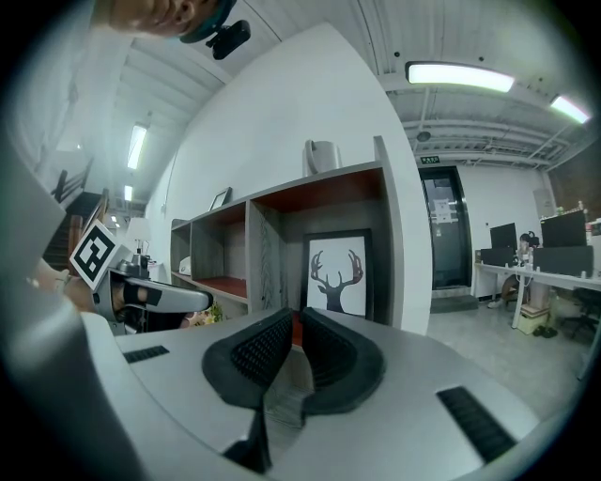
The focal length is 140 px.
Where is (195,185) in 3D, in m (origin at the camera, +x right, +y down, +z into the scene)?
(-0.664, -0.339, 0.751)

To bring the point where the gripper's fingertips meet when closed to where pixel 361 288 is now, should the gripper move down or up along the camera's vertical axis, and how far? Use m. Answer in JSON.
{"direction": "down", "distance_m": 0.046}

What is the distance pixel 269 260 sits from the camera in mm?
322

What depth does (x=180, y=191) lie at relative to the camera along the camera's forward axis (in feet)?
3.036

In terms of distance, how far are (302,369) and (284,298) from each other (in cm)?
23.3

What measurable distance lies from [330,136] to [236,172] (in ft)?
1.318

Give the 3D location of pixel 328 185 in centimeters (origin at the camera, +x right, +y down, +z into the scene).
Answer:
(4.7, -8.9, 22.7)

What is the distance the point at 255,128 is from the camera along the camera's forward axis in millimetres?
502

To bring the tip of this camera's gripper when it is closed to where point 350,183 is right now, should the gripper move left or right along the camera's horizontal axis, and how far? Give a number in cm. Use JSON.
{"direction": "right", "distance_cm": 9.0}

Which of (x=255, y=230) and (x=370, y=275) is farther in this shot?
(x=255, y=230)

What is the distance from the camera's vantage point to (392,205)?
0.517 feet

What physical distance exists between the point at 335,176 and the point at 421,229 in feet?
0.692

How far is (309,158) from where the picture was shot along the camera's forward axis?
22.2 centimetres

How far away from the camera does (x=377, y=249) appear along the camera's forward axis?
0.911 ft

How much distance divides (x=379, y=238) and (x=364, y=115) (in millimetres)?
337

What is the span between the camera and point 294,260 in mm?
374

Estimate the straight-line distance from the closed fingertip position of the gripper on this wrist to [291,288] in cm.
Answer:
27.8

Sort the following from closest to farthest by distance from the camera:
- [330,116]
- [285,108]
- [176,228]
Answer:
[330,116], [285,108], [176,228]

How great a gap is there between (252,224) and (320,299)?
21.4 centimetres

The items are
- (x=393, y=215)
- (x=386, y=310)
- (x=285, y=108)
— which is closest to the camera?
(x=393, y=215)

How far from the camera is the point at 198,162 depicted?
0.780 metres

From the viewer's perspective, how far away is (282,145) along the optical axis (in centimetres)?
42.1

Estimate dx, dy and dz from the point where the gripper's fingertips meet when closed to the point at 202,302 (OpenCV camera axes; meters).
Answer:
(-0.113, 0.025, 0.039)

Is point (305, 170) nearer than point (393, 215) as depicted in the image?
No

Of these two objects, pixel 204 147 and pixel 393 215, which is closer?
pixel 393 215

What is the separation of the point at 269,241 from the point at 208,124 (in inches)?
49.16

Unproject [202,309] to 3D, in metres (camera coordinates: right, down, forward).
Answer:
(-0.121, 0.087, 0.144)
